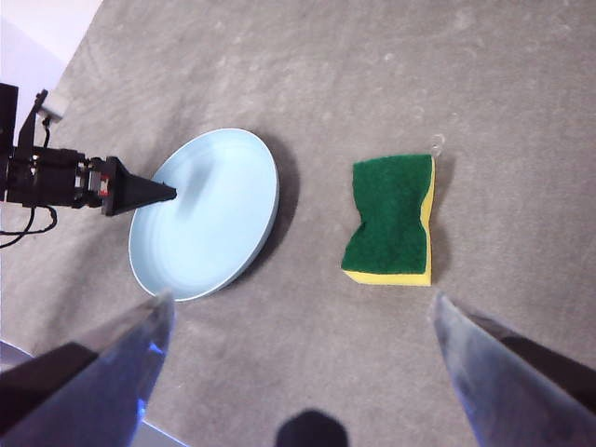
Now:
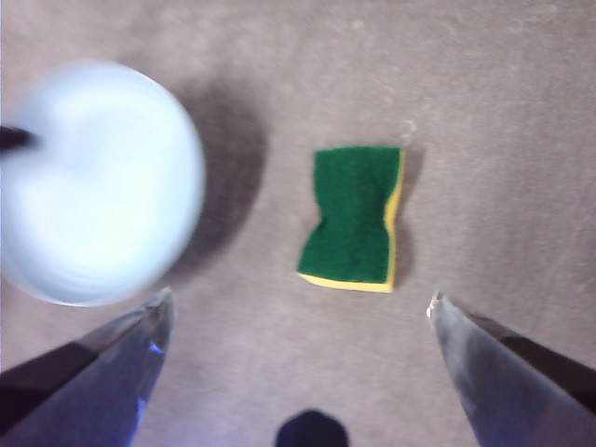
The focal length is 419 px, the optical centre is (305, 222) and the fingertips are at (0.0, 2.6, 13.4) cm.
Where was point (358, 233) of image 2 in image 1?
[395, 230]
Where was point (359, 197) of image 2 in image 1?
[395, 199]
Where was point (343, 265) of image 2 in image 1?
[383, 259]
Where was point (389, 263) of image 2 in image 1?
[427, 256]
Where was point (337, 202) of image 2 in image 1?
[375, 205]
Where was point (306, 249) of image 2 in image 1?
[349, 248]
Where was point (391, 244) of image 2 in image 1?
[428, 239]
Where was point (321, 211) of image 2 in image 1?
[361, 215]
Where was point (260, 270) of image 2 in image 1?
[308, 274]
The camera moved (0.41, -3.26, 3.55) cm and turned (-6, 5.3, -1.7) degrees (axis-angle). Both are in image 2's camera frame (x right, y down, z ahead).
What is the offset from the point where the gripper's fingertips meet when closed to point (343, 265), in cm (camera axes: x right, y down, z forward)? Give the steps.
Match in image 1: (383, 259)
Lens distortion: small
Without the rotation = (383, 259) rotated by (6, -5.3, 1.7) degrees = (343, 217)
Parallax in y = 217 - 265 = -48 px
Pixels from centre = 217 - 222 = -5 px
Depth = (focal length · move down - pixels from centre · move ahead) / parallax = (419 · (-3.26) - (-5) · 3.55) / (-48) = (-1365.94 - (-17.75)) / (-48) = -1348.19 / (-48) = 28.1 cm
Right of the camera = (x - centre x) · depth / focal length = (343 - 305) · 28.1 / 419 = 2.5 cm
Down from the camera = (y - centre y) · depth / focal length = (265 - 222) · 28.1 / 419 = 2.9 cm
From the fingertips = (right, down, depth) - fingertips = (2.5, 2.9, 28.1) - (0.0, 2.6, 13.4) = (2.5, 0.3, 14.7) cm
Between the fingers? no
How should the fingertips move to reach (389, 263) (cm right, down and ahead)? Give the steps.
Match in image 1: (427, 256)
Lens distortion: small
Without the rotation = (427, 256) rotated by (6, -5.3, 1.7) degrees = (385, 215)
Parallax in y = 215 - 263 = -48 px
Pixels from centre = 215 - 222 = -7 px
Depth = (focal length · move down - pixels from centre · move ahead) / parallax = (419 · (-3.26) - (-7) · 3.55) / (-48) = (-1365.94 - (-24.85)) / (-48) = -1341.09 / (-48) = 27.9 cm
Right of the camera = (x - centre x) · depth / focal length = (389 - 305) · 27.9 / 419 = 5.6 cm
Down from the camera = (y - centre y) · depth / focal length = (263 - 222) · 27.9 / 419 = 2.7 cm
From the fingertips = (right, down, depth) - fingertips = (5.6, 2.7, 27.9) - (0.0, 2.6, 13.4) = (5.6, 0.1, 14.5) cm
Between the fingers? no
